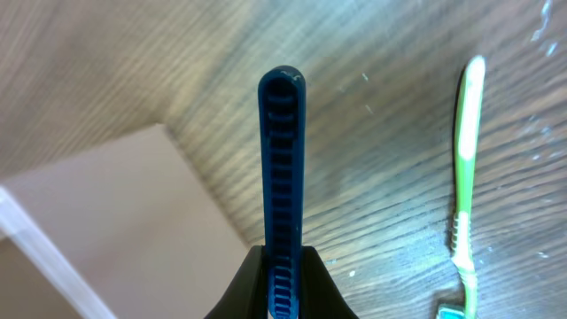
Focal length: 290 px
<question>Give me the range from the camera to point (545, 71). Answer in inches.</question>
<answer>5.4 in</answer>
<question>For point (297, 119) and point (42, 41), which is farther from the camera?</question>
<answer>point (42, 41)</answer>
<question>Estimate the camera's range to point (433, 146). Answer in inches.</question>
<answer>6.3 in</answer>
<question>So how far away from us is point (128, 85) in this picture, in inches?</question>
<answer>7.8 in</answer>
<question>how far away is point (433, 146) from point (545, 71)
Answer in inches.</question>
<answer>2.3 in</answer>
